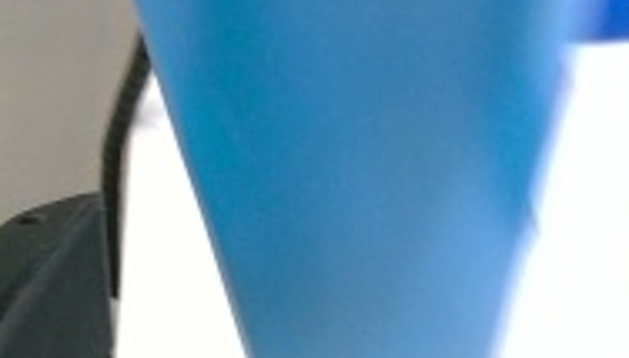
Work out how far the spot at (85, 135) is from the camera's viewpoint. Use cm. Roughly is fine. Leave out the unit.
118
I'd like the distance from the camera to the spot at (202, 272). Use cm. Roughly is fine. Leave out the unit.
31
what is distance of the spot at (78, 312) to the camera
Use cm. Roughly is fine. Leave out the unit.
9
